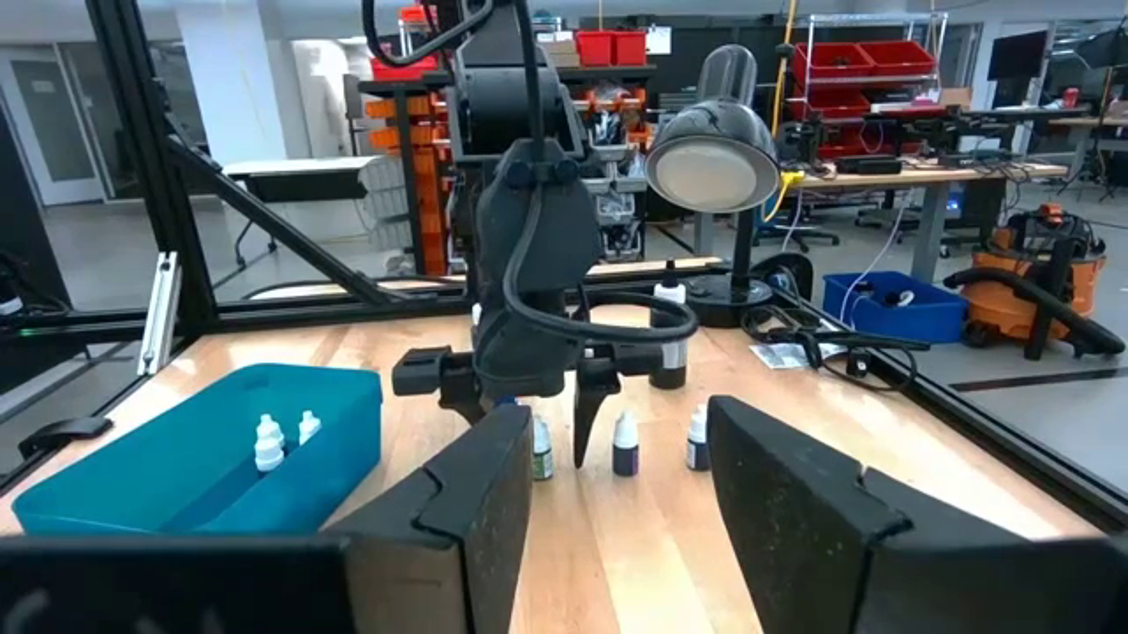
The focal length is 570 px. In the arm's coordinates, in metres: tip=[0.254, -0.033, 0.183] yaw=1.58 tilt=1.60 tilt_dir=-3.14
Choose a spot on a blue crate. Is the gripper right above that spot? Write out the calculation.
Blue crate: at (170, 481)
Where the gripper would land: below the image
Offset right in the image ≈ -0.289 m
Offset up in the image ≈ 0.233 m
Image right, in the arm's axes = (cos(yaw), sin(yaw)) = (cos(1.58), sin(1.58)) = (-0.009, 1.000)
Image up, in the arm's axes = (-sin(yaw), cos(yaw)) = (-1.000, -0.009)
Move = offset right * image right + offset up * image up = -0.289 * (-0.009, 1.000) + 0.233 * (-1.000, -0.009) = (-0.230, -0.291) m
Goal = tip + move = (0.254, -0.033) + (-0.230, -0.291) = (0.024, -0.324) m
Distance to move = sqrt((-0.230)^2 + (-0.291)^2) = 0.371 m
Lined up (within 0.02 m)? 0.371 >= 0.02, so no
